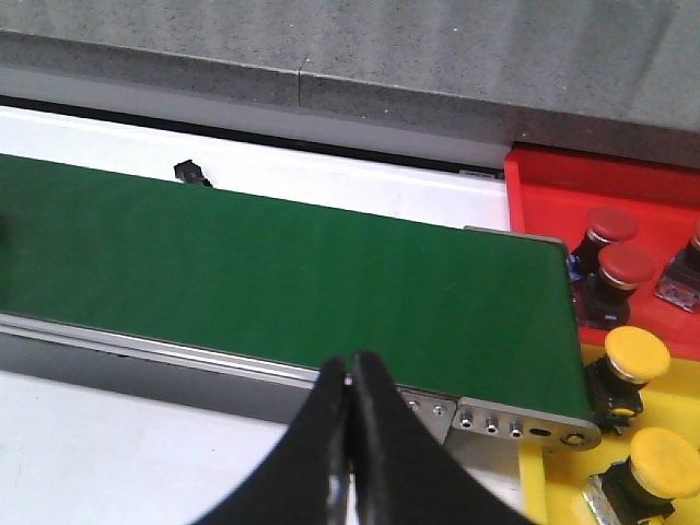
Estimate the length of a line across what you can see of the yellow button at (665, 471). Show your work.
Real size ≈ 3.6 cm
Opposite edges: (665, 429), (665, 498)
Size in the image = 498 - 429 = 69 px
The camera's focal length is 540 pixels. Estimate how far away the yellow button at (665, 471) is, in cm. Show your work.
Depth = focal length * real size / size in the image = 540 * 3.6 / 69 = 28.2 cm
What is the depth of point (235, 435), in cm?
35.8
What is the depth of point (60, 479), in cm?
33.1
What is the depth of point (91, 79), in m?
0.580
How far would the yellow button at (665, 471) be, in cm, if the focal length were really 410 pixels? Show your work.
Depth = focal length * real size / size in the image = 410 * 3.6 / 69 = 21.4 cm
